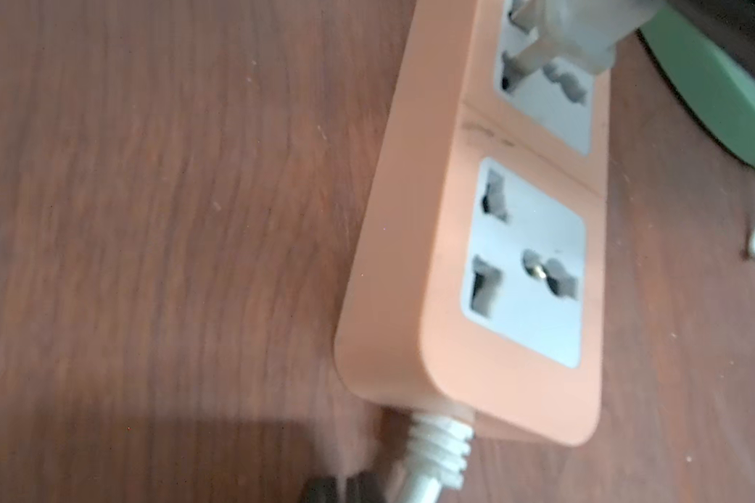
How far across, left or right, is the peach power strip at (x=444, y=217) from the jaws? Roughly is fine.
right 2 cm

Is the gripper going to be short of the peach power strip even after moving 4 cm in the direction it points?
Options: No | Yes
No

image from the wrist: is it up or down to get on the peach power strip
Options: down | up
up

